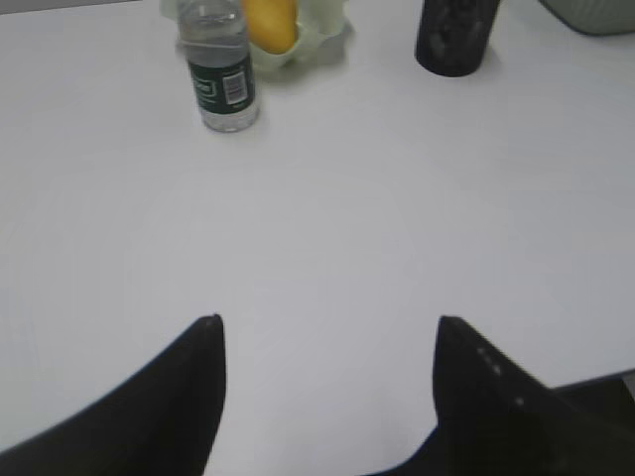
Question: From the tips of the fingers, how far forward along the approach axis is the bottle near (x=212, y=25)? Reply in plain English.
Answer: The approach depth from the fingertips to the bottle near (x=212, y=25) is about 12.7 in.

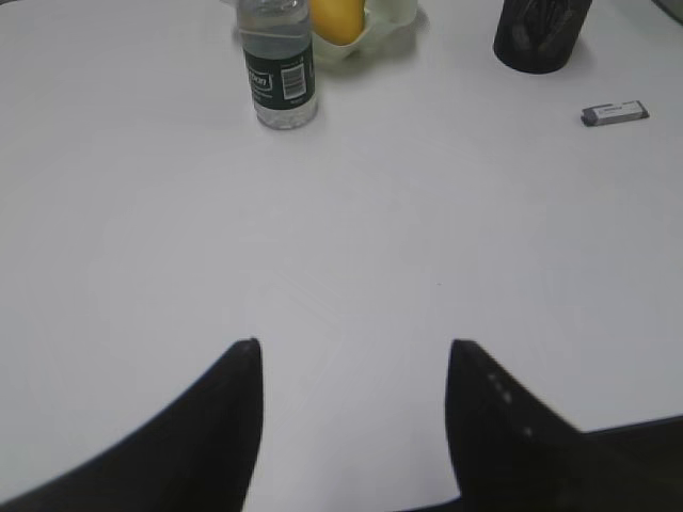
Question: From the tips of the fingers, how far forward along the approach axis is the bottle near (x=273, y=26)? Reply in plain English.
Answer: The approach depth from the fingertips to the bottle near (x=273, y=26) is about 12.6 in.

